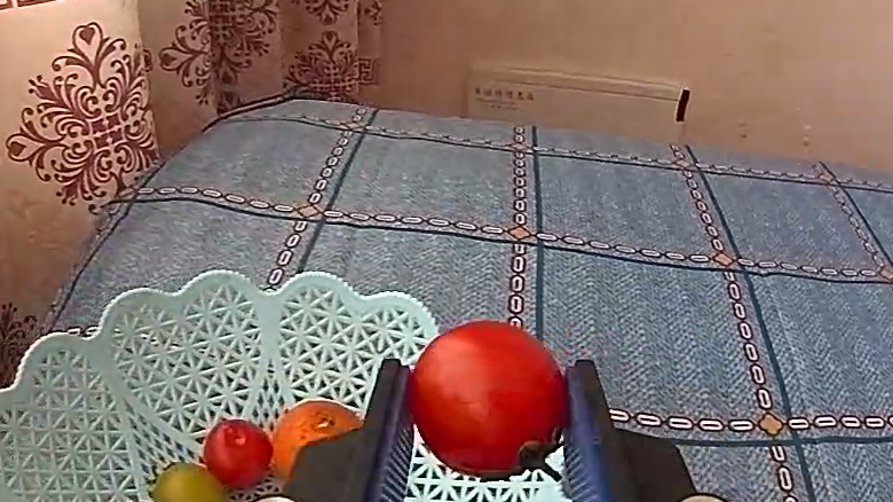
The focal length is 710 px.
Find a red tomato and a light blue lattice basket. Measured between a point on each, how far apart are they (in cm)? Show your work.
Red tomato: at (487, 389), depth ~ 11.3 cm
Light blue lattice basket: at (99, 409), depth ~ 24.9 cm
Gap in the image plane ~ 16.5 cm
Depth gap = 24.9 - 11.3 = 13.6 cm
Distance = sqrt(gap in the image plane**2 + depth gap**2) = sqrt(16.5**2 + 13.6**2) = 21.4 cm
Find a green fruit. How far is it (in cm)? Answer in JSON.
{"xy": [188, 493], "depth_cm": 22.6}
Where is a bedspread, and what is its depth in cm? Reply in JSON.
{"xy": [868, 358], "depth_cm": 35.4}
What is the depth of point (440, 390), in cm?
11.5
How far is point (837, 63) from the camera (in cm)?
125.3
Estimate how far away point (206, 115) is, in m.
0.591
